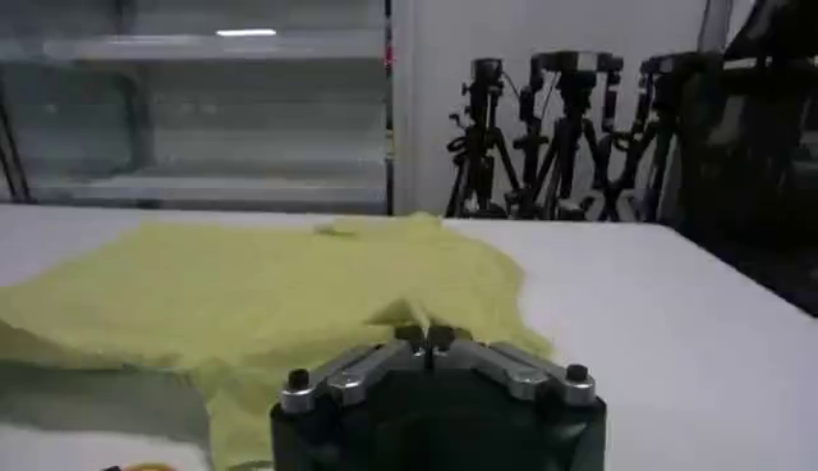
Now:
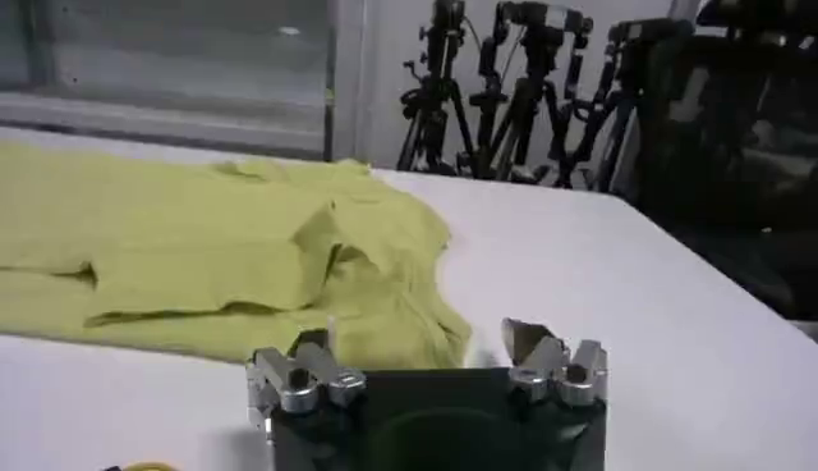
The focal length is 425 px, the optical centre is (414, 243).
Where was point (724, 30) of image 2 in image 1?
[752, 60]
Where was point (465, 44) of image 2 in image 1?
[505, 95]
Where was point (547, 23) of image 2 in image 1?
[579, 68]
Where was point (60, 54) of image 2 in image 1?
[156, 137]
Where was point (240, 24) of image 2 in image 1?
[301, 97]
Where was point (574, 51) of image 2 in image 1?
[608, 88]
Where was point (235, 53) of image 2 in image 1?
[298, 122]
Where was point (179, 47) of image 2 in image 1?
[250, 122]
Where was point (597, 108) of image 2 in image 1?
[636, 137]
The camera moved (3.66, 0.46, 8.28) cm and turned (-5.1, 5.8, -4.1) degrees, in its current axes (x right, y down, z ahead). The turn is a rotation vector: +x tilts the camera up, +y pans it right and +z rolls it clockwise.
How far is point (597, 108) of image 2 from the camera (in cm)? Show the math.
Match in image 1: (636, 137)
Lens distortion: small
Without the rotation = (636, 137) rotated by (5.1, -5.8, 4.1) degrees = (596, 116)
Parallax in y = 116 − 108 = 8 px, too small to triangulate
Estimated depth ≈ 126.1 cm
